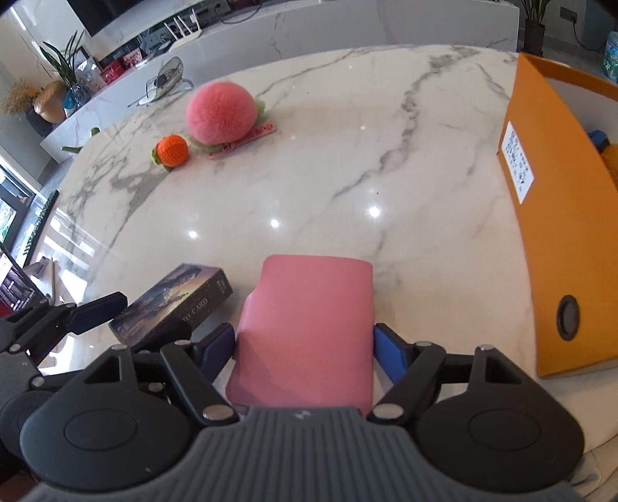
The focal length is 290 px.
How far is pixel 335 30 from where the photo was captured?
1.062 m

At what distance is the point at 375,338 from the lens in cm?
13.2

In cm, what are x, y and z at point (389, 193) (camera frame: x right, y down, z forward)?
(7.3, -5.8, 23.9)

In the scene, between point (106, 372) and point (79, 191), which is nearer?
point (106, 372)

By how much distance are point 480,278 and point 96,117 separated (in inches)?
89.15

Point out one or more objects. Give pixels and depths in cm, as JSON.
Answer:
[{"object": "pink wallet", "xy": [309, 329], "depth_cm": 13.1}, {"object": "marble table", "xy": [348, 185], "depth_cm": 25.3}]

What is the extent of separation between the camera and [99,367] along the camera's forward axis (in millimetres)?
67

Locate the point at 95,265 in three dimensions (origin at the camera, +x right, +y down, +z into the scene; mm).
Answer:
(-275, 6, 307)

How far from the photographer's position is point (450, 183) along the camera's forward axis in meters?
0.227

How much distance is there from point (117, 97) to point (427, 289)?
201.9 centimetres

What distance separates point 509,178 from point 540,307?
0.121 meters

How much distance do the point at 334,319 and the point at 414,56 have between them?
43.4 centimetres

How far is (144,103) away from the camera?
113.5 cm

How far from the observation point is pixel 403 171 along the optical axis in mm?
246

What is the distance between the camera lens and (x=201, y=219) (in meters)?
0.282

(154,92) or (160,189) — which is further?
(154,92)

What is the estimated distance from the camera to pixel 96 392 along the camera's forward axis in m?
0.053

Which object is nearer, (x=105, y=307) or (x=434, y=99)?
(x=105, y=307)
